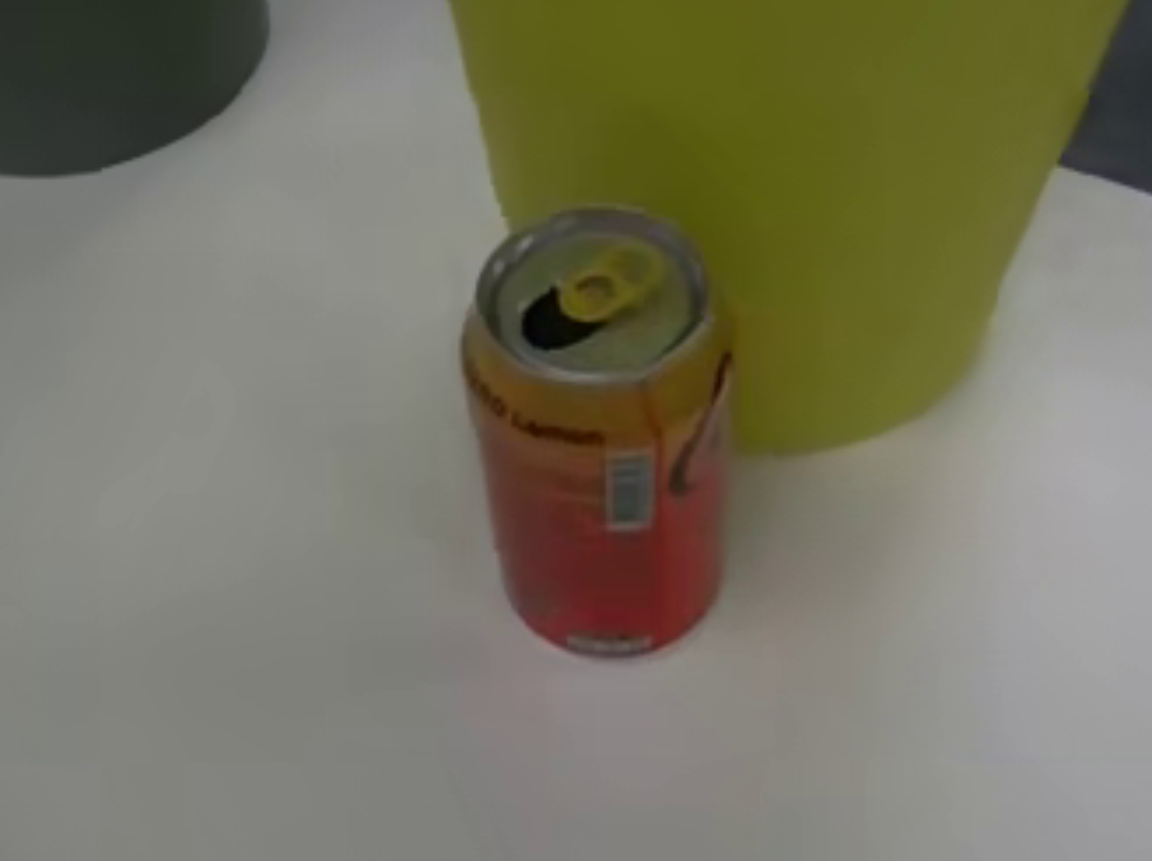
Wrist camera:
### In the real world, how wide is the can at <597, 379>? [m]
Best guess: 0.058 m.

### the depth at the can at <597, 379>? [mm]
I'd estimate 299 mm.

